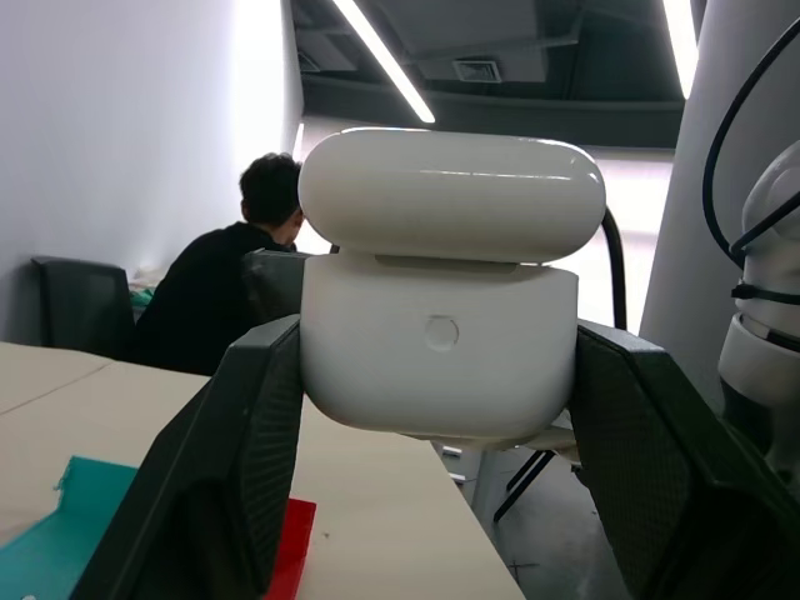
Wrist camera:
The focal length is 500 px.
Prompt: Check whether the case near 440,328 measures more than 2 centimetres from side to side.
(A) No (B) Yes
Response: (B) Yes

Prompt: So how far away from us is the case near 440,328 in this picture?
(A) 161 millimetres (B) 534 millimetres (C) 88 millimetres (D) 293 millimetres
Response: (C) 88 millimetres

